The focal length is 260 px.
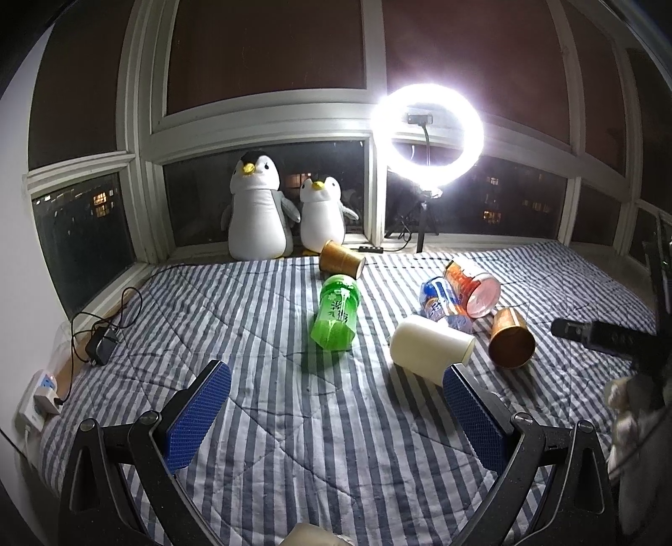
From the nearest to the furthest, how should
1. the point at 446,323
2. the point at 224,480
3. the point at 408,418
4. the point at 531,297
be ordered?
1. the point at 224,480
2. the point at 408,418
3. the point at 446,323
4. the point at 531,297

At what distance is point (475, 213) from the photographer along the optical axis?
78.1 centimetres

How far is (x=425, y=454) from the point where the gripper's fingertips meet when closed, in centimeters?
18.7

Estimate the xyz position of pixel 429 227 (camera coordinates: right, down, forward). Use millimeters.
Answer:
(301, -194, 795)

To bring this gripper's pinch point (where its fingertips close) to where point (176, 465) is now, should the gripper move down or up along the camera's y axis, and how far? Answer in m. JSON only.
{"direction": "down", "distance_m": 0.025}

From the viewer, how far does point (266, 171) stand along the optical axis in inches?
22.42

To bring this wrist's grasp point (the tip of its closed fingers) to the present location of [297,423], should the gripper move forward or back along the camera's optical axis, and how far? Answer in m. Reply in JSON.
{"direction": "forward", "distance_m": 0.127}

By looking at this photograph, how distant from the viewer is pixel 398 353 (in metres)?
0.310

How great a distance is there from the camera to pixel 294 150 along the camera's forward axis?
25.48 inches

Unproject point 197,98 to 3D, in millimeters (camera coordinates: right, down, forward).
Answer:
(-399, -535, 510)

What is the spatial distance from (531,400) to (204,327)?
525 mm

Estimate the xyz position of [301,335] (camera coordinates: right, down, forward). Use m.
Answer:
(-0.056, 0.077, 0.397)

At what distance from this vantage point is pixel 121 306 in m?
0.454

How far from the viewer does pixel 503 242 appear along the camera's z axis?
31.48 inches

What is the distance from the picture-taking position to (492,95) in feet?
1.814

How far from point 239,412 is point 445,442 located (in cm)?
23.8

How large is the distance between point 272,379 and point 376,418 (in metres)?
0.141

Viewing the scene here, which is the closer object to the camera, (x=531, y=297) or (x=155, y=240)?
(x=531, y=297)

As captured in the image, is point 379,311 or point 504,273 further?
point 504,273

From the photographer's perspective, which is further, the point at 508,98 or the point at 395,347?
the point at 508,98

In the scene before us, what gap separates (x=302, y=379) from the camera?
0.319 m

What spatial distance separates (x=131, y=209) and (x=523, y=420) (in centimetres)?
90.7

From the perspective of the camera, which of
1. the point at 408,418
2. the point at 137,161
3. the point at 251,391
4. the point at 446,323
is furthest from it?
the point at 137,161

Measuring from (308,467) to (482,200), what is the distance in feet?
2.938

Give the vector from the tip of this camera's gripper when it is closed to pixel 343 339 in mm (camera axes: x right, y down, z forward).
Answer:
(9, 38, 220)

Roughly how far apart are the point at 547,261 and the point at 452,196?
14.68 inches

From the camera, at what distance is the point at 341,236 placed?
2.248 ft
